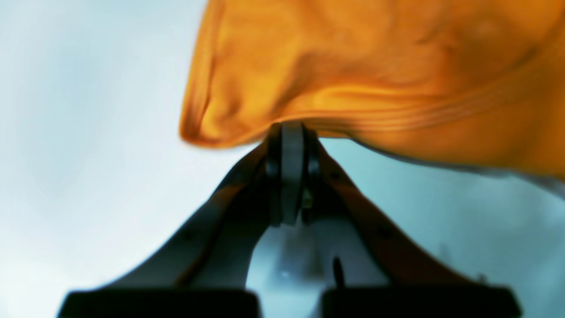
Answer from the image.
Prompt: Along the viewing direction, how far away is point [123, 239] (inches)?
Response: Point [123, 239] sits about 4.8 in away.

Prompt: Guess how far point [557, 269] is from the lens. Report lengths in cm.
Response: It's about 11.8 cm away.

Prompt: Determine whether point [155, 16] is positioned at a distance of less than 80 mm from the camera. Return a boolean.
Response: false

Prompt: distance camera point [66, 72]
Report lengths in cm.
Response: Around 12.7 cm.

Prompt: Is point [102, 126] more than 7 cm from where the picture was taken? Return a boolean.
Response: true

